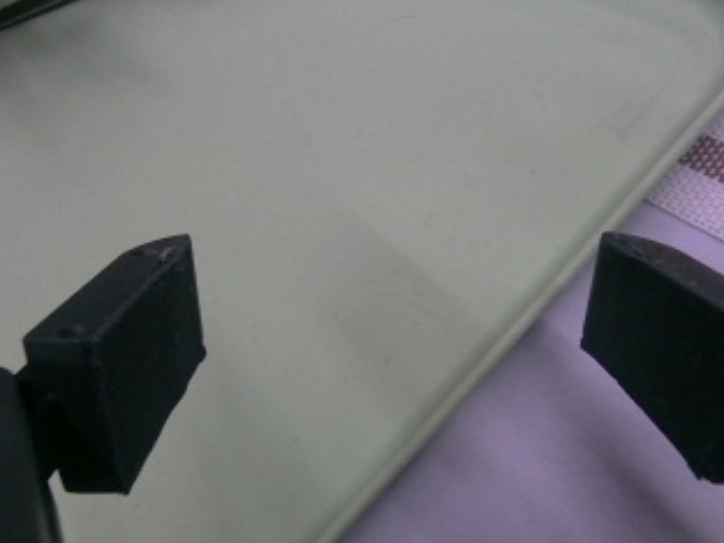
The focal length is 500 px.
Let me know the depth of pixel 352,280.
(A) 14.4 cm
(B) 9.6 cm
(A)
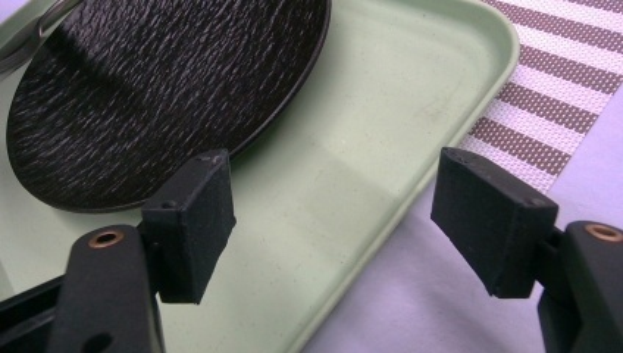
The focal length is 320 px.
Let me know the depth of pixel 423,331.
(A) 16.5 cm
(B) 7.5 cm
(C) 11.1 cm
(C)
